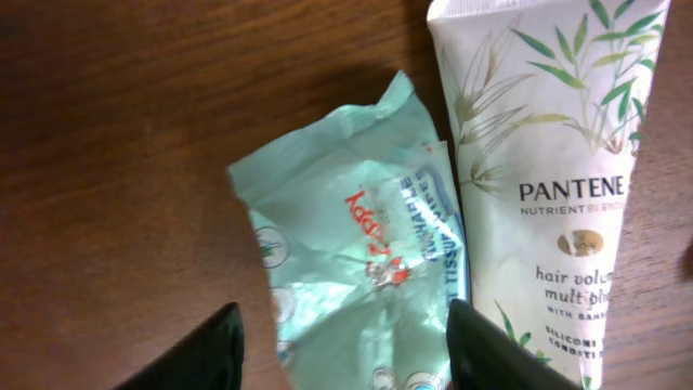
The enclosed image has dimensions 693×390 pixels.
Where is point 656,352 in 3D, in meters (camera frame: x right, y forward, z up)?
(0.150, 0.169, -0.076)

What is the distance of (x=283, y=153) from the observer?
4.06 inches

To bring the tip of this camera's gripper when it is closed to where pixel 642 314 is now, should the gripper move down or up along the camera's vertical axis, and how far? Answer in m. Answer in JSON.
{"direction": "down", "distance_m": 0.022}

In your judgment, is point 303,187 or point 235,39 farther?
point 235,39

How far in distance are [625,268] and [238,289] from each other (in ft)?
0.568

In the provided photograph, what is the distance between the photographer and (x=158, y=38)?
0.415 feet

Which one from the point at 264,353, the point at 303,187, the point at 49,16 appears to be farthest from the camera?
the point at 264,353

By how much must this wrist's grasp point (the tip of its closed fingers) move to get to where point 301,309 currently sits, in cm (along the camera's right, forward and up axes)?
(-1.4, 1.9, -0.3)

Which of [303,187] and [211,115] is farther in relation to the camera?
[211,115]

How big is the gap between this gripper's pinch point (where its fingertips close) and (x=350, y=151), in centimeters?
4.8

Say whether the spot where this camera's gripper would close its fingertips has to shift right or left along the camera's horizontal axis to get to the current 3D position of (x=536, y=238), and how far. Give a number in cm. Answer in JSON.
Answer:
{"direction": "right", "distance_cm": 6.3}

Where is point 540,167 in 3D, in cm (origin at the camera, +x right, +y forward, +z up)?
(6.2, 11.3, 0.9)

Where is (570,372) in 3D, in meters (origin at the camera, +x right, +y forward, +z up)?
(0.076, 0.119, -0.060)

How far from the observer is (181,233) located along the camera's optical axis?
14.5cm

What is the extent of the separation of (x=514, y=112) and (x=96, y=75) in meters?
0.148

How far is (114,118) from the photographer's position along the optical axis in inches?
5.22

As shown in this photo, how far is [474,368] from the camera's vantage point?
7.1cm

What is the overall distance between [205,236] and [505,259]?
11.5cm

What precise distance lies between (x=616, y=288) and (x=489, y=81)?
121 millimetres

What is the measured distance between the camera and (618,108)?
10.7 centimetres

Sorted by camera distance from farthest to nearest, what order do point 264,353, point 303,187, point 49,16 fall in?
1. point 264,353
2. point 49,16
3. point 303,187

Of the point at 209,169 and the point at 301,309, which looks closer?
the point at 301,309

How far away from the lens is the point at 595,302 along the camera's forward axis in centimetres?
11.4

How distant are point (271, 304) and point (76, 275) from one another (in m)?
0.083

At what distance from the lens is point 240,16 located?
4.95 inches

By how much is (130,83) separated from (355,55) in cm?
8.5

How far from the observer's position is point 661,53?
13.4 cm
